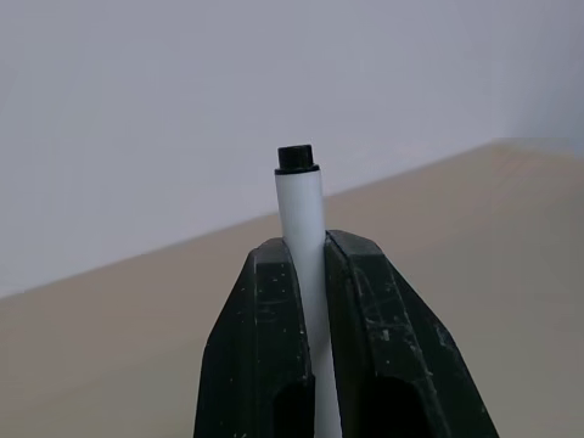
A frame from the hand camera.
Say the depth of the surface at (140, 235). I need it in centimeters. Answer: about 53.6 centimeters
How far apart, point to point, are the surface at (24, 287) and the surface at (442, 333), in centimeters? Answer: about 52.5 centimeters
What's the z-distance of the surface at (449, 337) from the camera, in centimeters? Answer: about 6.8 centimeters
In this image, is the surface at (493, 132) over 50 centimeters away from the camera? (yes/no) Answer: yes
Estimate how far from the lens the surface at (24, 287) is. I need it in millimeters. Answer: about 492 millimeters
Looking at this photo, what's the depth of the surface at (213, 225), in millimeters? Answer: about 575 millimeters
